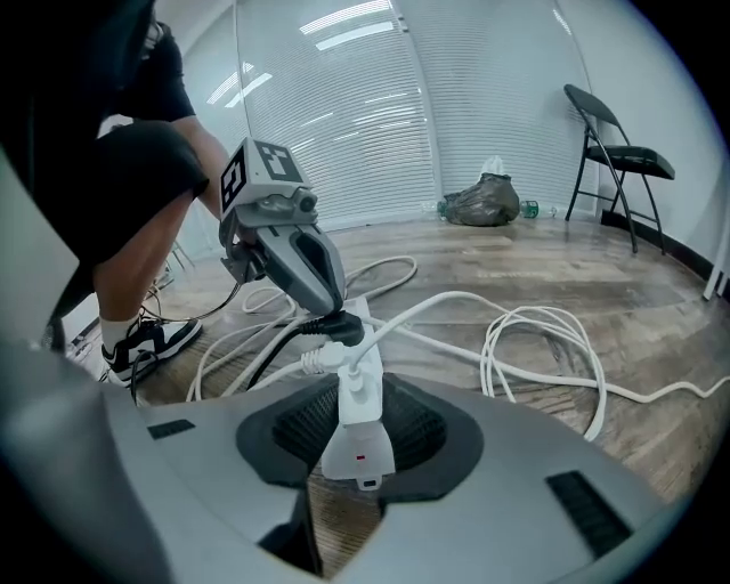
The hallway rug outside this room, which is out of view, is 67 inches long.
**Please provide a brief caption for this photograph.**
Two grippers work at a power strip with several cords on a wood-look floor.

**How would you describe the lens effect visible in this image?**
Wide-angle fisheye distortion with dark corners.

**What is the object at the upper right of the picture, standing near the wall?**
It is a black folding chair.

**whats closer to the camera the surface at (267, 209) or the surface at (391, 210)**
the surface at (267, 209)

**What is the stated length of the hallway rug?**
The hallway rug is stated to be 67 inches long.

